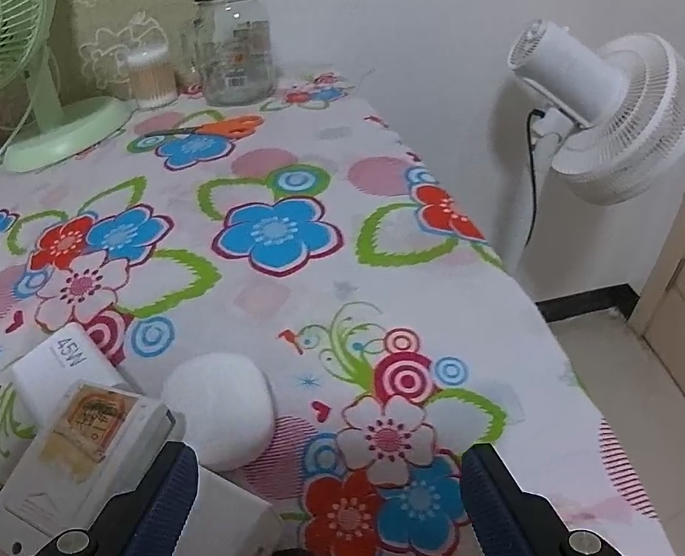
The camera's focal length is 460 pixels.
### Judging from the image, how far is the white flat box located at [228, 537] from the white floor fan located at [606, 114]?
64 cm

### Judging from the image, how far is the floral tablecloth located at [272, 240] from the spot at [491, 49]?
57 cm

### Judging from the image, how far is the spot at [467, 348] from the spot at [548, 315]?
107 cm

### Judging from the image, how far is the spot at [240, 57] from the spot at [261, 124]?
9 cm

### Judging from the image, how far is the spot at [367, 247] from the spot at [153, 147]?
27 cm

